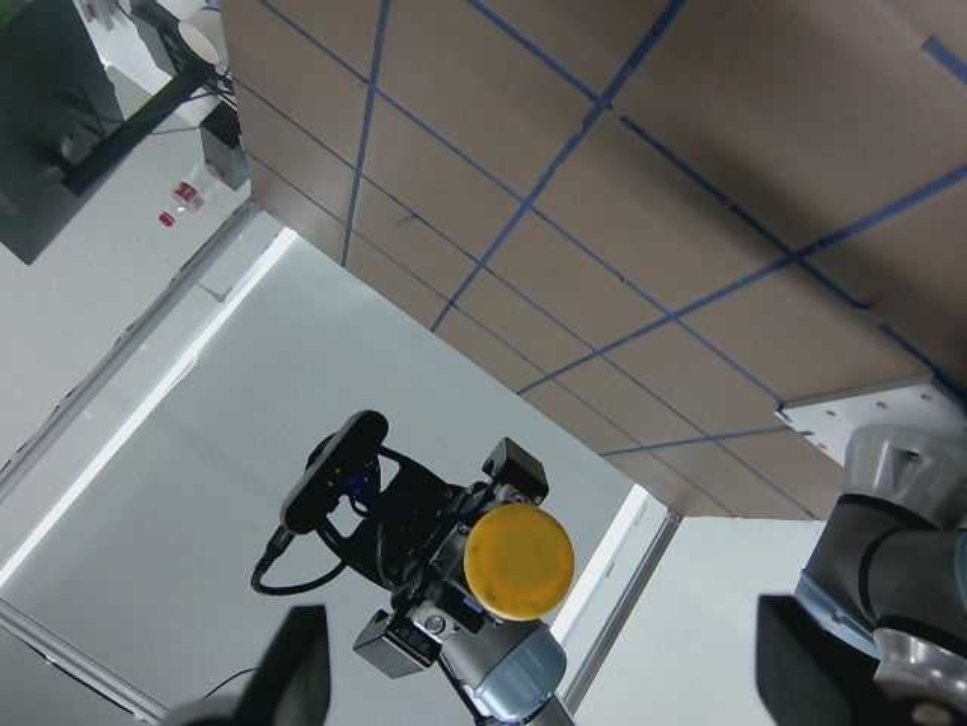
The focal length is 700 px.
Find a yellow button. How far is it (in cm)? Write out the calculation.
Position in the image: (519, 555)
Edges: (519, 504), (519, 619)
Size in pixels = 619 - 504 = 115 px
Actual size: about 4.1 cm
Distance from the camera = focal length * actual size / size in pixels = 700 * 4.1 / 115 = 25.0 cm
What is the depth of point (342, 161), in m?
1.100
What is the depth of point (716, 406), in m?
1.060
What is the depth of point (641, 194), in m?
0.745
